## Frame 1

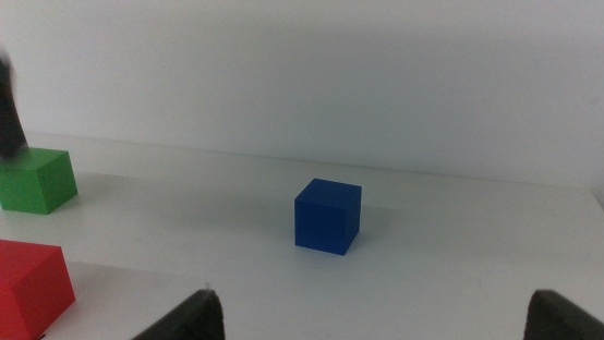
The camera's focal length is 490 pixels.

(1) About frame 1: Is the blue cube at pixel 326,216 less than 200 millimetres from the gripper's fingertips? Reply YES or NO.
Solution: NO
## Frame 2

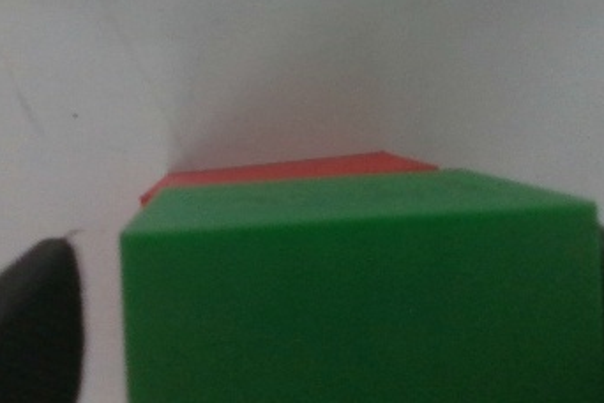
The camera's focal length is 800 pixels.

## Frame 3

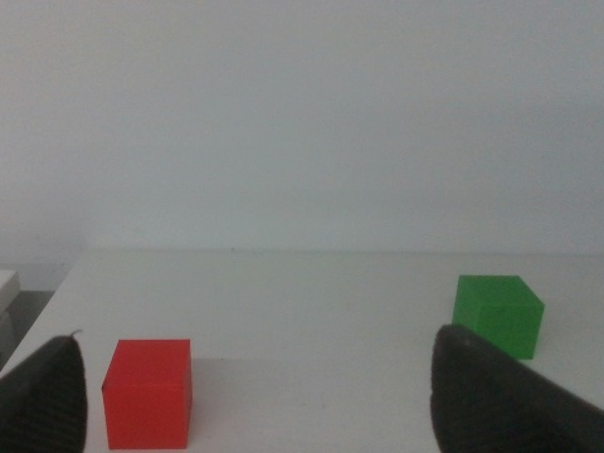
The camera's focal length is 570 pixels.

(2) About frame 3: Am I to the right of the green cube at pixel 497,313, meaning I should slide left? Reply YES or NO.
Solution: NO
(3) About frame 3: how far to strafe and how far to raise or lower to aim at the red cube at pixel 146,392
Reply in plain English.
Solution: To line the gripper up with the red cube at pixel 146,392, it should move 61 millimetres to the left and 151 millimetres down.
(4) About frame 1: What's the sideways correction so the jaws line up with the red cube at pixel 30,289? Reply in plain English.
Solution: In the left-right direction, the red cube at pixel 30,289 is displaced from the claw by 225 millimetres to the left.
